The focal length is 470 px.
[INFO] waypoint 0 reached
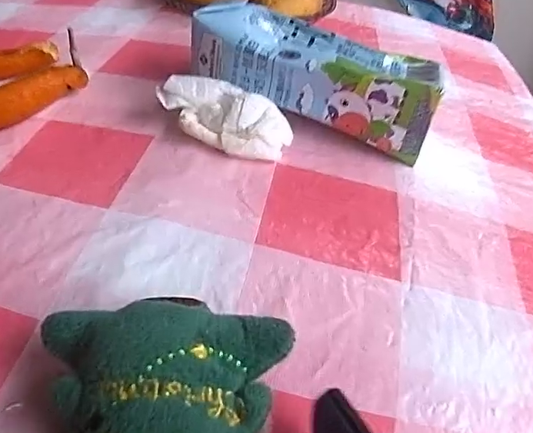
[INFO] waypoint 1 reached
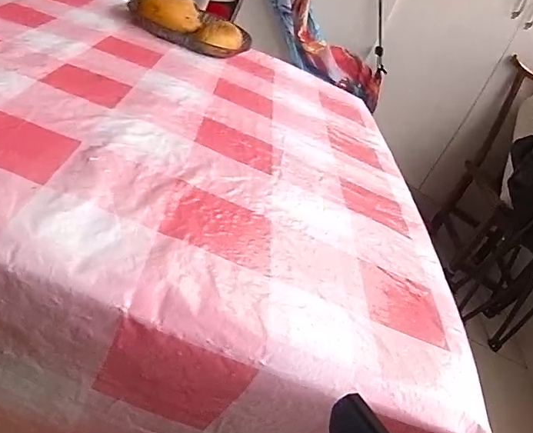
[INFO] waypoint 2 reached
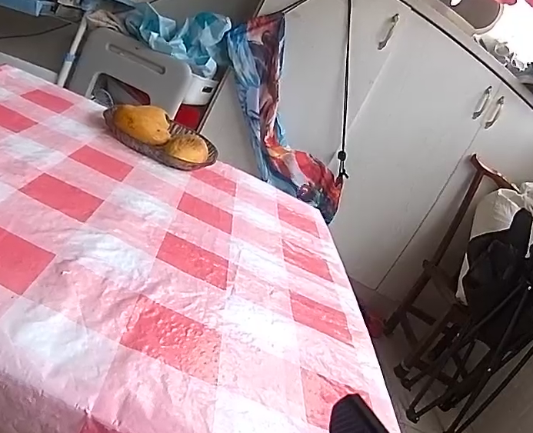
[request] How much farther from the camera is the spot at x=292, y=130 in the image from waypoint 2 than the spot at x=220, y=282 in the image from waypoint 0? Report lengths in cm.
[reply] 124.9 cm
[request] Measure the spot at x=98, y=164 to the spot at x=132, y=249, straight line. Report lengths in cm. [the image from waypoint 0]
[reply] About 5.2 cm
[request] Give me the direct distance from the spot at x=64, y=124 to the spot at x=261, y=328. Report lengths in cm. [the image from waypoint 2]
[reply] About 31.9 cm
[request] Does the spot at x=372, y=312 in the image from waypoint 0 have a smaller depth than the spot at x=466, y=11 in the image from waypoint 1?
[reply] Yes
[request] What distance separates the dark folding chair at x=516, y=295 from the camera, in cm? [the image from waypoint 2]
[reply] About 108.5 cm
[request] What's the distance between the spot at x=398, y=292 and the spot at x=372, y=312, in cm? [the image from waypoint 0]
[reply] About 1.6 cm
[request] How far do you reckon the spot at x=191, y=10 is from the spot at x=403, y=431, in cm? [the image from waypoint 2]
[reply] About 142.5 cm
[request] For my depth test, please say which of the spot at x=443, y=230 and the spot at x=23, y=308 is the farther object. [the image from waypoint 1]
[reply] The spot at x=443, y=230
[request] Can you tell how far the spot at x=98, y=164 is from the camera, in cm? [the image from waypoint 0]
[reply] About 18.7 cm
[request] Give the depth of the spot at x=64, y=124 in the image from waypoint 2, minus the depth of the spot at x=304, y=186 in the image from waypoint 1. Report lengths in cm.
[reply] 15.3 cm
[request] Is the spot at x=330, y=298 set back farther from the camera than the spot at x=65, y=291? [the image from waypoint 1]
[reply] Yes
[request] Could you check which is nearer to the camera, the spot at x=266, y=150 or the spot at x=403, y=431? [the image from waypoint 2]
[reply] The spot at x=403, y=431
